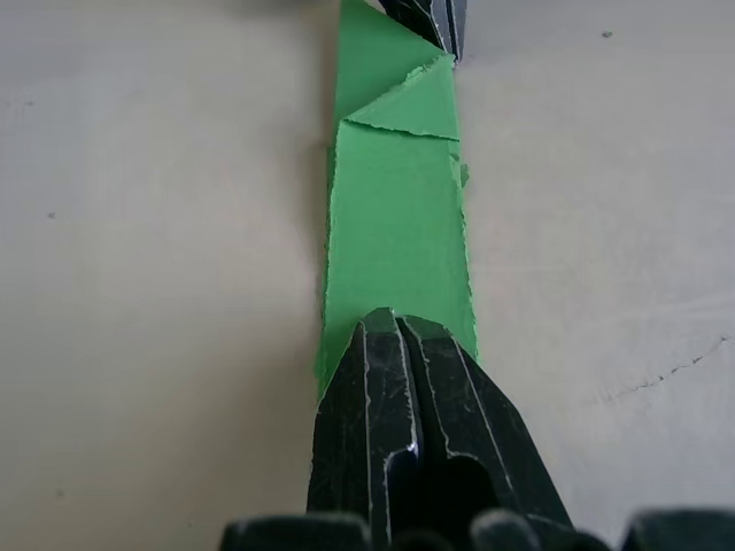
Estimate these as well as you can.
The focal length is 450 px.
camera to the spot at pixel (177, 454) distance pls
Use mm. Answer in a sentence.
Relative to the camera, the spot at pixel (177, 454) sits at a depth of 89 mm.
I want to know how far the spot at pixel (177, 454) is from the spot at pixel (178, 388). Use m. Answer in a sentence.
From the spot at pixel (177, 454) to the spot at pixel (178, 388) it is 0.013 m.
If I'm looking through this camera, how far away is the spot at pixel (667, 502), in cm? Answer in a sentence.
The distance between the lens and the spot at pixel (667, 502) is 9.1 cm.
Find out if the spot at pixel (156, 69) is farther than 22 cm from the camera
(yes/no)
No.
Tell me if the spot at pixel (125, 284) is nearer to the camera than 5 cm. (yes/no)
No.
